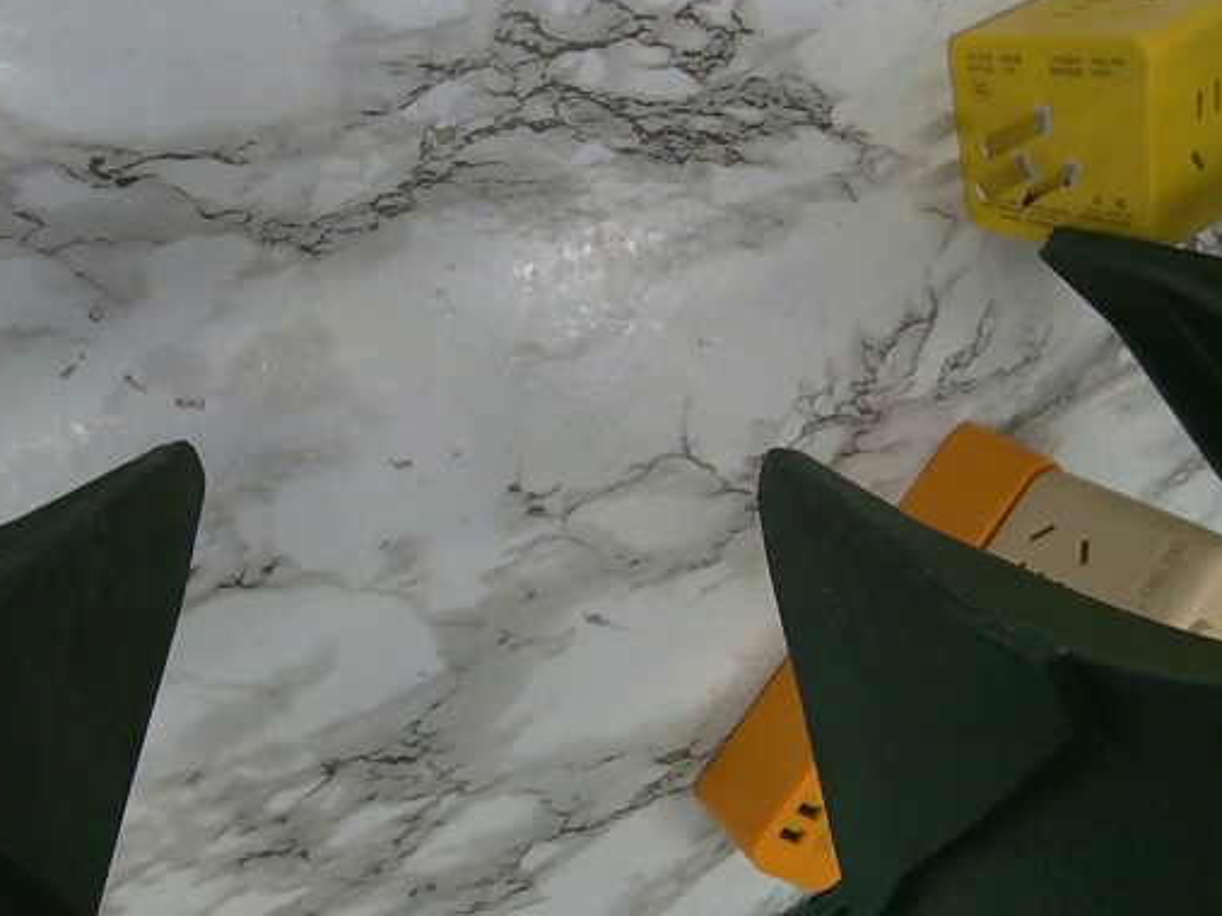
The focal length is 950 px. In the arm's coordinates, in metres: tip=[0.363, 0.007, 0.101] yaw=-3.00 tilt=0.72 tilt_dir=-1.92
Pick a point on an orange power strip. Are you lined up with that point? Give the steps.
Orange power strip: at (762, 794)
Spot straight below the gripper: (355, 343)
Offset right in the image ≈ 0.118 m
Offset up in the image ≈ -0.154 m
Image right, in the arm's axes = (cos(yaw), sin(yaw)) = (cos(-3.00), sin(-3.00)) = (-0.990, -0.141)
Image up, in the arm's axes = (-sin(yaw), cos(yaw)) = (0.141, -0.990)
Move = offset right × image right + offset up × image up = 0.118 × (-0.990, -0.141) + (-0.154) × (0.141, -0.990) = (-0.139, 0.136) m
Target = tip + move = (0.363, 0.007) + (-0.139, 0.136) = (0.224, 0.143) m
Distance to move = √((-0.139)² + 0.136²) = 0.194 m
Lined up (within 0.02 m)? 0.194 ≥ 0.02, so no
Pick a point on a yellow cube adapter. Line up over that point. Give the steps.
Yellow cube adapter: at (1121, 97)
Spot straight below the gripper: (355, 343)
Offset right in the image ≈ 0.180 m
Offset up in the image ≈ 0.057 m
Image right, in the arm's axes = (cos(yaw), sin(yaw)) = (cos(-3.00), sin(-3.00)) = (-0.990, -0.141)
Image up, in the arm's axes = (-sin(yaw), cos(yaw)) = (0.141, -0.990)
Move = offset right × image right + offset up × image up = 0.180 × (-0.990, -0.141) + 0.057 × (0.141, -0.990) = (-0.170, -0.082) m
Target = tip + move = (0.363, 0.007) + (-0.170, -0.082) = (0.193, -0.075) m
Distance to move = √((-0.170)² + (-0.082)²) = 0.189 m
Already lined up (within 0.02 m)? 0.189 ≥ 0.02, so no
